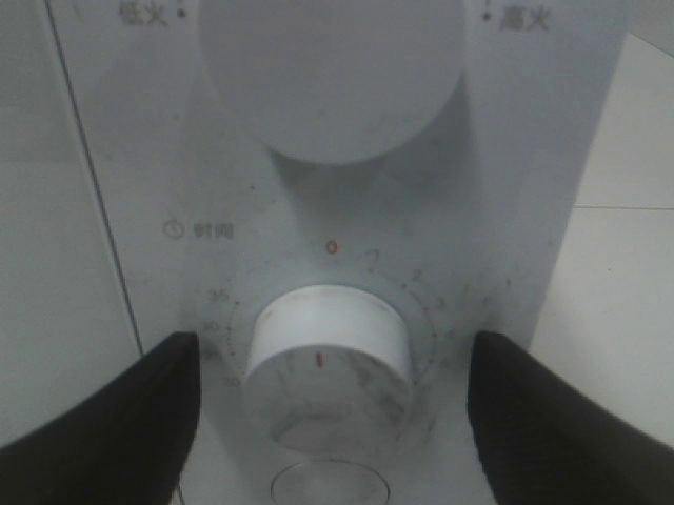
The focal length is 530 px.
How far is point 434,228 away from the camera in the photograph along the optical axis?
0.10 metres

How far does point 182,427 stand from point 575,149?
92 millimetres

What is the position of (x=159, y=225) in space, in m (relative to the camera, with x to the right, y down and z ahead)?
(-0.036, -0.001, 0.107)

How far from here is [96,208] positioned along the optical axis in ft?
0.35

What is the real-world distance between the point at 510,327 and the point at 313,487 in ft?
0.27

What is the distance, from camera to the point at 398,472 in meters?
0.15

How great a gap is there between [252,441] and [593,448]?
9.8 cm

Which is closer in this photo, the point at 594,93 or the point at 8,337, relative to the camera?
the point at 594,93

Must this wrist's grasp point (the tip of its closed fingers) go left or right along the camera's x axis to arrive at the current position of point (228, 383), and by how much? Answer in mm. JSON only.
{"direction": "left", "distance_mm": 28}

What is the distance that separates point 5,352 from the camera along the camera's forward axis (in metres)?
0.13

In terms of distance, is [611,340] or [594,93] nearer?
[594,93]

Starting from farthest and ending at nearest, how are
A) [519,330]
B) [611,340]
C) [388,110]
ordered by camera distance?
1. [611,340]
2. [519,330]
3. [388,110]

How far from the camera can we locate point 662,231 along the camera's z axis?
37.4cm

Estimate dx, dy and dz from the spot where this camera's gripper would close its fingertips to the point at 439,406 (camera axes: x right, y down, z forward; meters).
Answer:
(0.026, 0.014, 0.015)

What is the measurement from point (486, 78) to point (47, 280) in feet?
0.33

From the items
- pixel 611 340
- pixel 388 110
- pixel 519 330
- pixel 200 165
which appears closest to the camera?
pixel 388 110

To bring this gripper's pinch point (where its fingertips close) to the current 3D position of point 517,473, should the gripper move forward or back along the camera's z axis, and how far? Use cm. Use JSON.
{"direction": "back", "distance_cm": 2.3}

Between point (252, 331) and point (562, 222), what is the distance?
0.07 meters

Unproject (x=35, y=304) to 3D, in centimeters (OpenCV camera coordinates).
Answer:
(-6.9, 1.7, 12.2)

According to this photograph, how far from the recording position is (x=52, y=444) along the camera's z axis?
0.237 ft

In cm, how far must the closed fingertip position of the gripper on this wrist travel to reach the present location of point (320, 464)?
4.7

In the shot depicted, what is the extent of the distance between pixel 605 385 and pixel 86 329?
23.7 cm

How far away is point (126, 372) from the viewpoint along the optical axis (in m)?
0.10

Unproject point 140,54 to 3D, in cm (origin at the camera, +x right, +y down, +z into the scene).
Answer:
(-3.3, -3.0, 8.8)

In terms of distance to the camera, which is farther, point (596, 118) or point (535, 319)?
point (535, 319)

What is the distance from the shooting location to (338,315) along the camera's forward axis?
10.8 cm

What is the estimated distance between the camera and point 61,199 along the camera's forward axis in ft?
0.34
